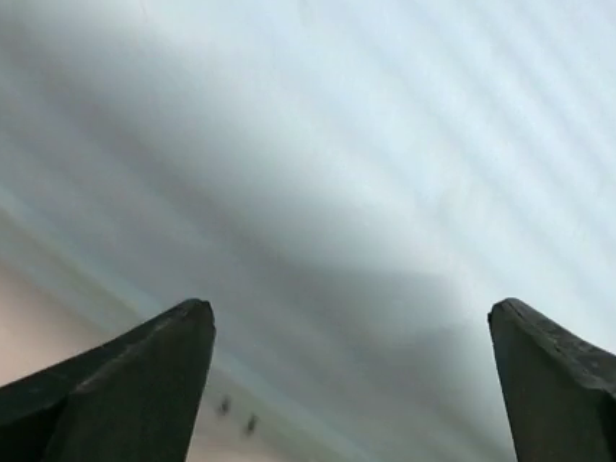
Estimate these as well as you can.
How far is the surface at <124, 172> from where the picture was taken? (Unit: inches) 6.3 inches.
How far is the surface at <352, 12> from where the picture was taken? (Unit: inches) 6.7 inches.
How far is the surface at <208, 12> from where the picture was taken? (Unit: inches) 5.7 inches.
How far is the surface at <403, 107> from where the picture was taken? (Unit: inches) 6.9 inches.
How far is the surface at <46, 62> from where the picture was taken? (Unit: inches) 5.5 inches.
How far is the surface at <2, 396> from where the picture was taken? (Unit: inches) 3.5 inches.
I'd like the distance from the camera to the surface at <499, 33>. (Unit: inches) 8.4 inches.
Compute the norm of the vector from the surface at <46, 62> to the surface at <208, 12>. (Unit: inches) 1.6 inches.
